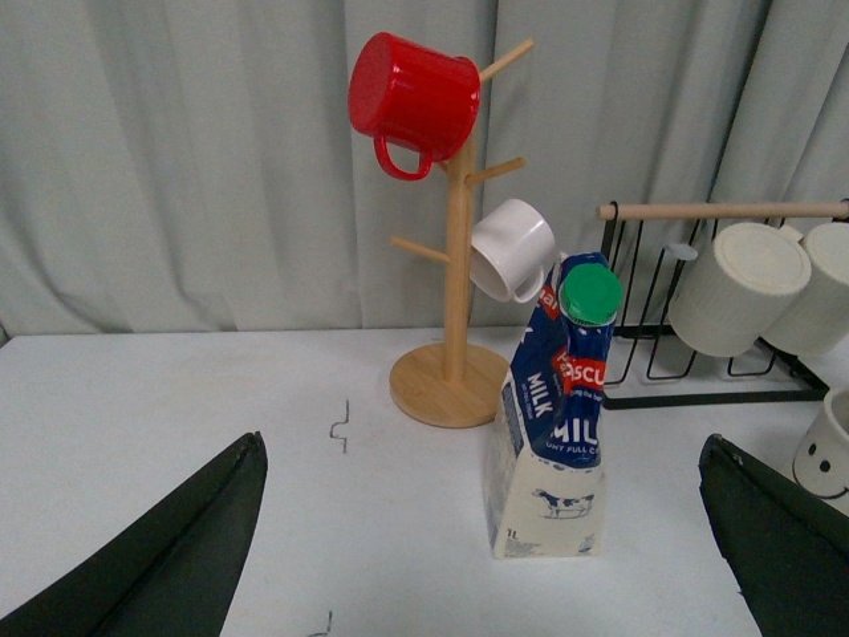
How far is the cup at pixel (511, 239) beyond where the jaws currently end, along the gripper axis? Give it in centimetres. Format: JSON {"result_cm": 34.7}
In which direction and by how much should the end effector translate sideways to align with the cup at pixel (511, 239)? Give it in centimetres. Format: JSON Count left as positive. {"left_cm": -6.5}
